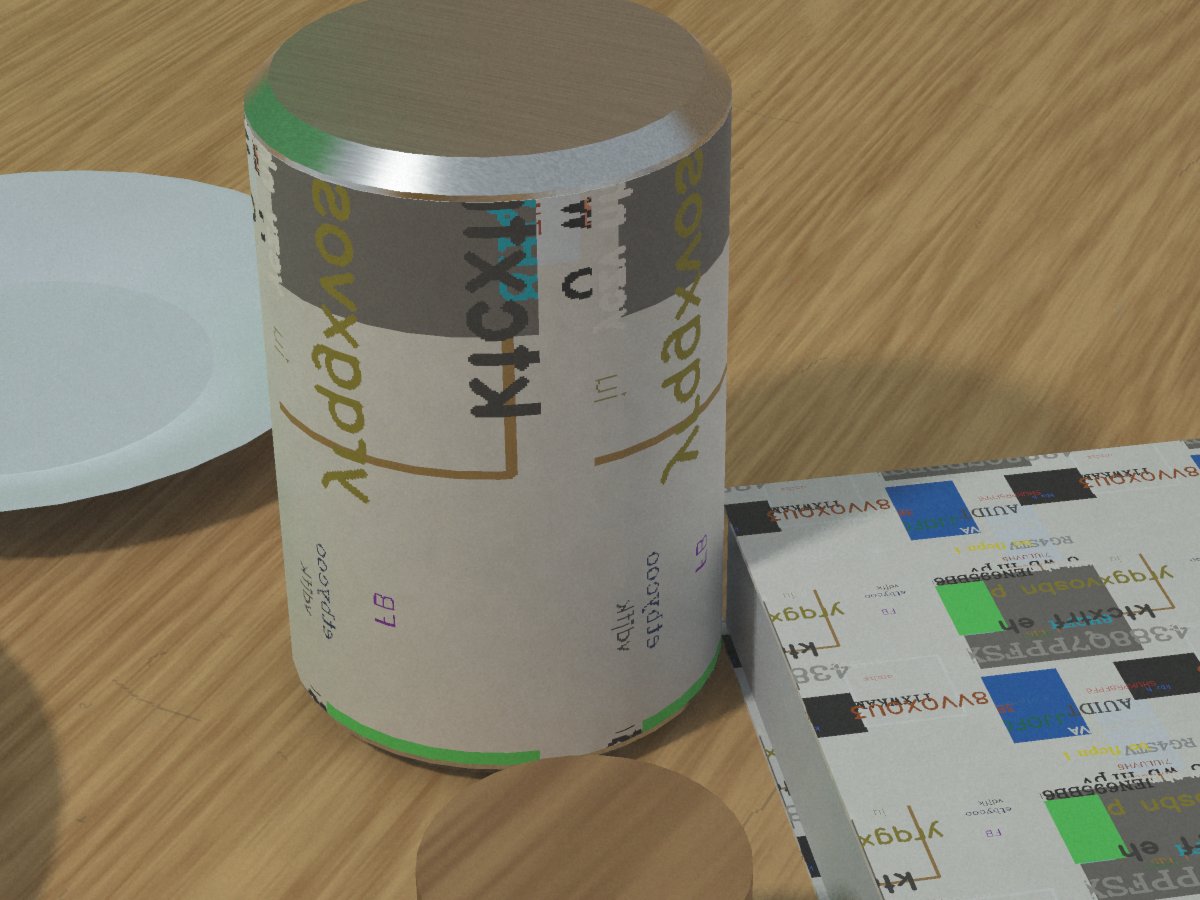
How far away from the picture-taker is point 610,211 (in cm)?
36.4

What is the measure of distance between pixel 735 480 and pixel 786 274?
0.09 metres

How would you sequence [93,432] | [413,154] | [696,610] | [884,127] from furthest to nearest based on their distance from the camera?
[884,127]
[93,432]
[696,610]
[413,154]

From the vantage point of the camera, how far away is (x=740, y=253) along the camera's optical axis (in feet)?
1.88

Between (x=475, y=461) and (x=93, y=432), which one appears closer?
(x=475, y=461)

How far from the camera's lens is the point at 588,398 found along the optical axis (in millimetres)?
378

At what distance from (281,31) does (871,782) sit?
1.227 ft

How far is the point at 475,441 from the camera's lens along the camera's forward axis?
1.241 ft

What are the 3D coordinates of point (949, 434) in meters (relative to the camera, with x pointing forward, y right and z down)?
(0.505, 0.069, -0.003)

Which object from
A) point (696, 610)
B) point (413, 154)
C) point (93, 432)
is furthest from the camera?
point (93, 432)

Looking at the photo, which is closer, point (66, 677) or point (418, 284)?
point (418, 284)

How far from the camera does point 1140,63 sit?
25.97 inches

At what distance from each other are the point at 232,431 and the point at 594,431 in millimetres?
120

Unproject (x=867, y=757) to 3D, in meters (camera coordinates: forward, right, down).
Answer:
(0.374, 0.039, 0.045)

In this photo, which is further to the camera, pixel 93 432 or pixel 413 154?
pixel 93 432

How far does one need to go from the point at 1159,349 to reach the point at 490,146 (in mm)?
217

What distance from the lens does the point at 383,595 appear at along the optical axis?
398mm

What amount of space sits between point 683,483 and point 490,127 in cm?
6.7

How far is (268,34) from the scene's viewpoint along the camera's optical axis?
68.2 cm

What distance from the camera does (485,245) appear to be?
36.1cm

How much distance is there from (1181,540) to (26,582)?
0.671 feet

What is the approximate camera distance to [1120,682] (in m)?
0.39

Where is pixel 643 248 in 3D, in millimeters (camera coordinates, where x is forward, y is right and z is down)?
(370, 6, -29)
